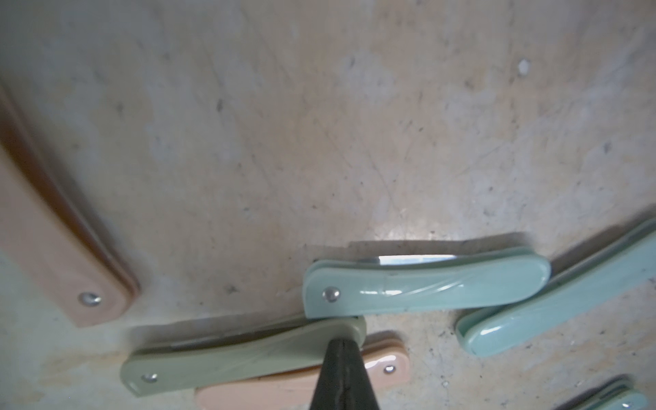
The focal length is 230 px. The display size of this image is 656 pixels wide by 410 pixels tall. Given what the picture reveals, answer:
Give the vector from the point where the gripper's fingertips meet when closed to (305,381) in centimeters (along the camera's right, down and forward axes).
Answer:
(-1.3, 1.9, 0.7)

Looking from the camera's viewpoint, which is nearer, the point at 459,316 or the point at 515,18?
the point at 515,18

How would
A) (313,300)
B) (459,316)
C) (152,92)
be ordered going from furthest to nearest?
(459,316), (313,300), (152,92)

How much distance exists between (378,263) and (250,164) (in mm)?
57

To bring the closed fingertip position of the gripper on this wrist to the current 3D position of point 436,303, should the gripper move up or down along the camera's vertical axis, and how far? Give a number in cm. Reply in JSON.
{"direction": "up", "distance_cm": 1.8}

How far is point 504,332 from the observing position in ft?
0.33

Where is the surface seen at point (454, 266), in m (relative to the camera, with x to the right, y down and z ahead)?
(0.046, 0.018, 0.088)

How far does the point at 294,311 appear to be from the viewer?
9.7 centimetres

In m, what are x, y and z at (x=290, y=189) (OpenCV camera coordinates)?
(-0.015, -0.008, 0.076)

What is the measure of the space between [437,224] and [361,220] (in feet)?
0.10

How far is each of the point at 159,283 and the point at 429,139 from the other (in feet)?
0.35

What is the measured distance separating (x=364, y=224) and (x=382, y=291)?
25 mm

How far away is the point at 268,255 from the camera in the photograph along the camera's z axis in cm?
8.5

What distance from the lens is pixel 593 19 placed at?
0.211 feet

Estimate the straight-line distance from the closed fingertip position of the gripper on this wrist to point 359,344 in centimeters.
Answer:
1.0

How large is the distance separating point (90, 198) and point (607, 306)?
223 mm

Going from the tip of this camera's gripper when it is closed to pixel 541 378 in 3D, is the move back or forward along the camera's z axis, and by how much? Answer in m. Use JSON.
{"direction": "forward", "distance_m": 0.040}

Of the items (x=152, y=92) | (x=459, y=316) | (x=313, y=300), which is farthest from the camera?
(x=459, y=316)

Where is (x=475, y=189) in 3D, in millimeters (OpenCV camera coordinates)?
(50, -9, 82)

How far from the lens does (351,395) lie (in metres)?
0.07

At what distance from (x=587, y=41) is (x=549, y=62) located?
1.1cm

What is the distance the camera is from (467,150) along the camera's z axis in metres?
0.08

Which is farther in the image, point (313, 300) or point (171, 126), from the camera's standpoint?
point (313, 300)

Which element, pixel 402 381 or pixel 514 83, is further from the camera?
pixel 402 381

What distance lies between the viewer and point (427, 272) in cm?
8.7

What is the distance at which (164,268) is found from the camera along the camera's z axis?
83mm

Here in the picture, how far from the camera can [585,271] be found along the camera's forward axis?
3.79 inches
